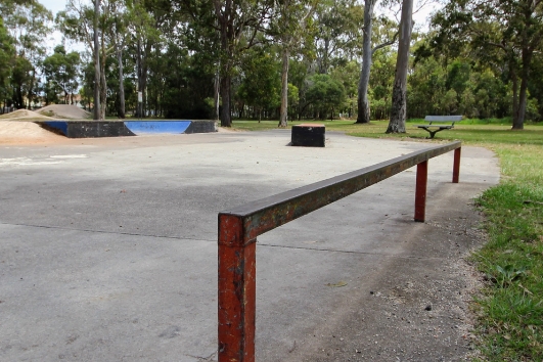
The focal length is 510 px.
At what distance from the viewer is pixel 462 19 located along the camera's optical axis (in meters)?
27.7

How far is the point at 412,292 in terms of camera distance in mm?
2946

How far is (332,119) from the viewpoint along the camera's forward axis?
56.2 m

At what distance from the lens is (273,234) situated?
4.26m

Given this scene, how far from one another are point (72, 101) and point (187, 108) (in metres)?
26.7

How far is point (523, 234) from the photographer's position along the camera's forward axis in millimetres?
4132

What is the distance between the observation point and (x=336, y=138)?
18421mm

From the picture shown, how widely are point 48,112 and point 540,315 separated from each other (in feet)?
136

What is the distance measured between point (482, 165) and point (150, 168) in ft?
20.2

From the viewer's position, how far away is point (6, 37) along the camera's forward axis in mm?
40865

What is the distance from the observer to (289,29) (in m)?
25.3

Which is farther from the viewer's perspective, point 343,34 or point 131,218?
point 343,34

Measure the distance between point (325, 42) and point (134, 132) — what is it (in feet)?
143

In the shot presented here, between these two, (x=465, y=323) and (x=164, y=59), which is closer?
(x=465, y=323)

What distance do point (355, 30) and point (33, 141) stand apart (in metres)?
29.4

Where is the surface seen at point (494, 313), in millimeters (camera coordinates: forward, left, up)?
(2580, -1076, -644)

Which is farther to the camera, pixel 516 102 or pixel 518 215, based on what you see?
pixel 516 102

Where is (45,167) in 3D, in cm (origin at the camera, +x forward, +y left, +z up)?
(828, 375, 23)

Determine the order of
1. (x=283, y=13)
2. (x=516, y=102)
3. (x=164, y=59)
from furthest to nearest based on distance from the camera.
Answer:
(x=164, y=59) → (x=516, y=102) → (x=283, y=13)

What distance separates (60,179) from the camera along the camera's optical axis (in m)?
6.90

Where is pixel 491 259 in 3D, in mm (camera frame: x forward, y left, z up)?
(3523, -1450, -520)

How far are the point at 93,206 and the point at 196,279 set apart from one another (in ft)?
8.17

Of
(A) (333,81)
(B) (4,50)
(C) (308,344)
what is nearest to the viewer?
(C) (308,344)
